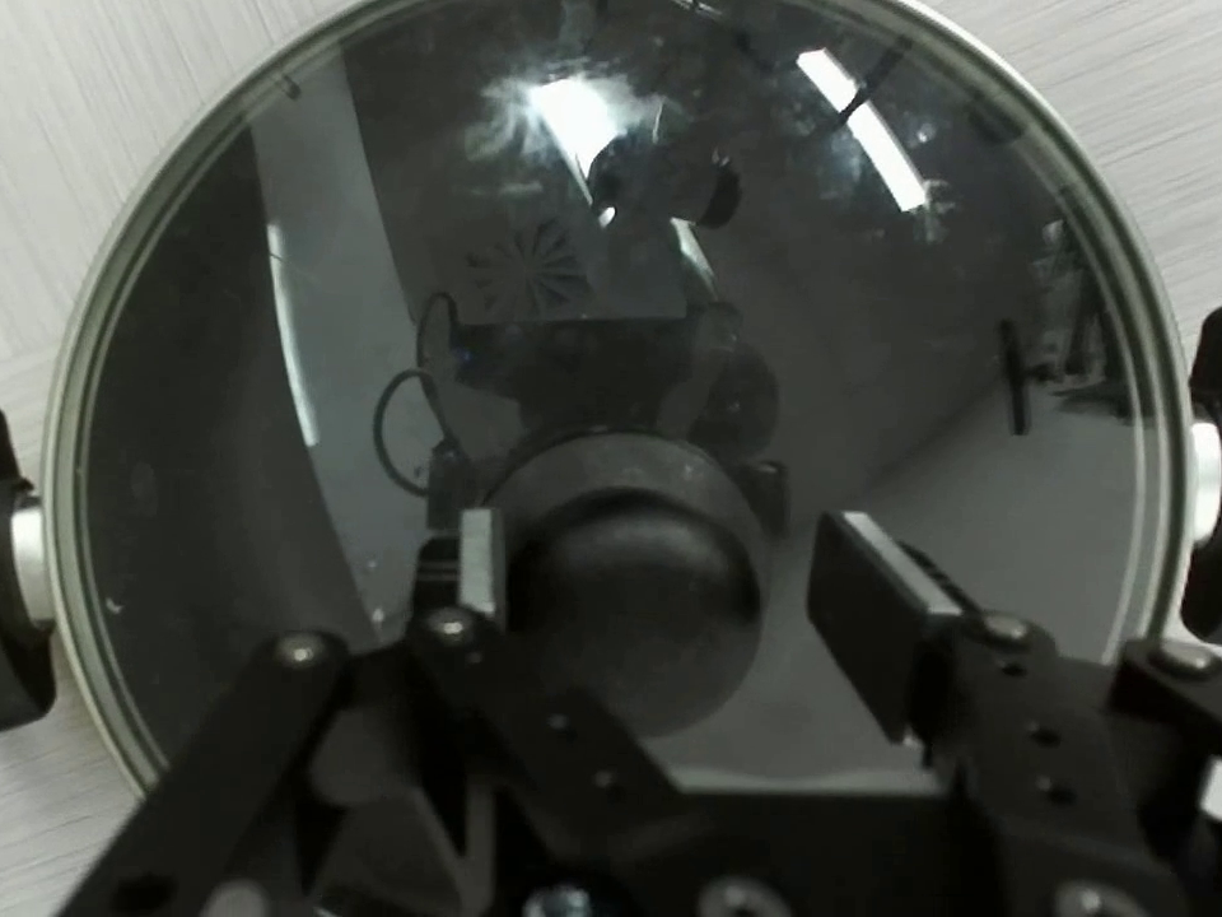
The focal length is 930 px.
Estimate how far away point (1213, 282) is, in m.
0.313
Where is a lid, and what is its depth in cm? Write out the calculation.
Pixel: (346, 291)
Edges: (60, 390), (1182, 392)
Apparent size = sqrt((1182 - 60)^2 + (392 - 390)^2) = 1122 px
Actual size: about 25.0 cm
Distance = focal length * actual size / apparent size = 930 * 25.0 / 1122 = 20.7 cm
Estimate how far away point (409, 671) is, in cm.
12.1
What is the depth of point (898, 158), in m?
0.201
